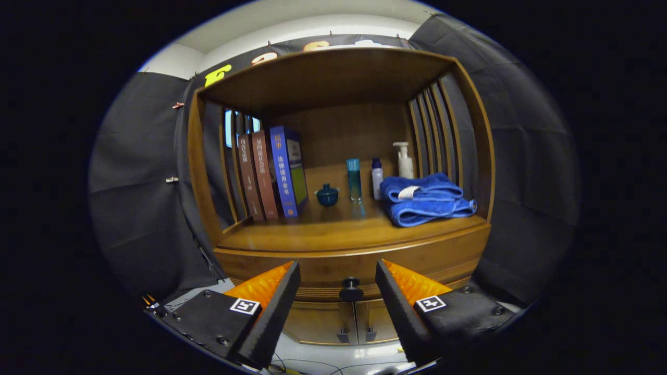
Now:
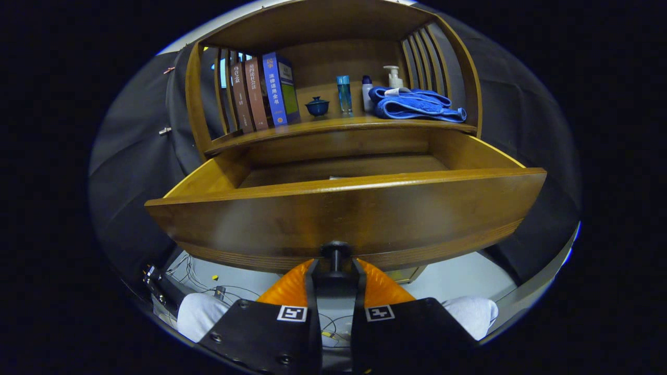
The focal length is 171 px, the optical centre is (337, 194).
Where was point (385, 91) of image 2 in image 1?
[399, 194]
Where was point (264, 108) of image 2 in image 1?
[274, 196]
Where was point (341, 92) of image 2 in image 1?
[351, 179]
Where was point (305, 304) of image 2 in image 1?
on the gripper
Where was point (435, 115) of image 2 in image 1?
[447, 215]
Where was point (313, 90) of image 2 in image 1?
[322, 172]
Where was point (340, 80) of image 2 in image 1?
[349, 165]
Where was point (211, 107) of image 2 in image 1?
[217, 166]
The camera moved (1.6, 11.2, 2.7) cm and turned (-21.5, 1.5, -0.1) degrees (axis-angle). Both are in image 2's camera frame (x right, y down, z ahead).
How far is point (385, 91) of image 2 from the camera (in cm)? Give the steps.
Same point in image 1: (399, 194)
Lens distortion: too large to triangulate
Depth by eye ≈ 26.2 cm
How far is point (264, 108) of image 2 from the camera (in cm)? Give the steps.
Same point in image 1: (274, 196)
Lens distortion: too large to triangulate
Depth by eye ≈ 37.1 cm
